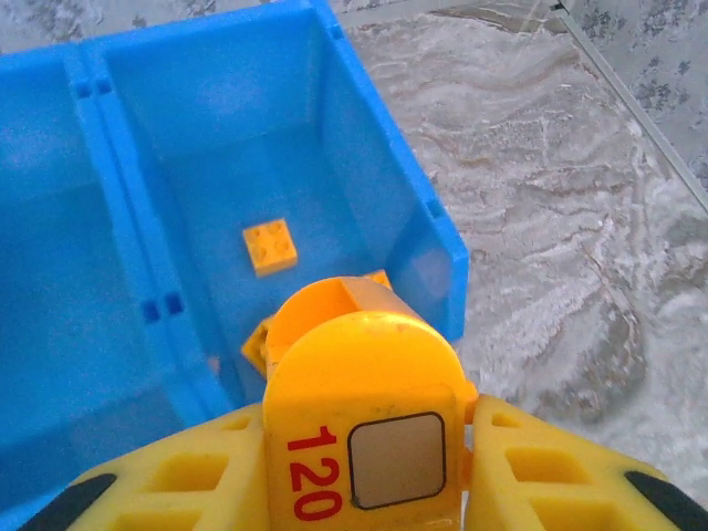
Prompt: Is the small square orange-yellow studded brick at (269, 242) under 6 centimeters across? Format: JSON
Response: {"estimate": true}

Prompt: The bright blue three-compartment plastic tray at (146, 216) stays put while the small square orange-yellow studded brick at (269, 242) is moved to it. Is that move closer to the camera or farther from the camera? Format: JSON
Response: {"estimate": "closer"}

Prompt: quick one: does the small square orange-yellow studded brick at (269, 242) move right or left to get to the bright blue three-compartment plastic tray at (146, 216)? Format: JSON
Response: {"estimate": "left"}

